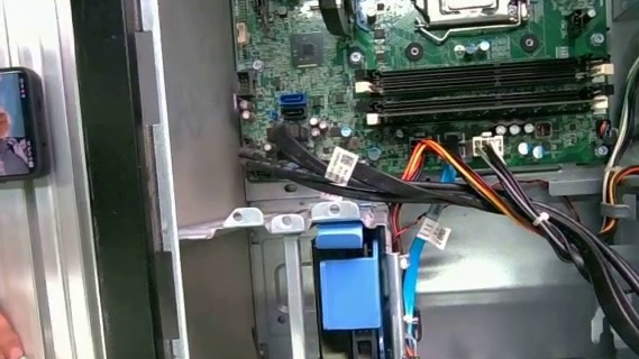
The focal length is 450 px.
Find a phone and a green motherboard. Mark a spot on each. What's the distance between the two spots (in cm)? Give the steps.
Phone: at (24, 145), depth ≈ 31.6 cm
Green motherboard: at (288, 51), depth ≈ 29.7 cm
Difference across the image ≈ 20.3 cm
Depth difference = 31.6 - 29.7 = 1.9 cm
Straight-line distance = √(difference across the image² + depth difference²) = √(20.3² + 1.9²) = 20.4 cm
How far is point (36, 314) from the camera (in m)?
0.338
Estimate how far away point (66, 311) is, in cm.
33.7
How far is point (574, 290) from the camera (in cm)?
31.3
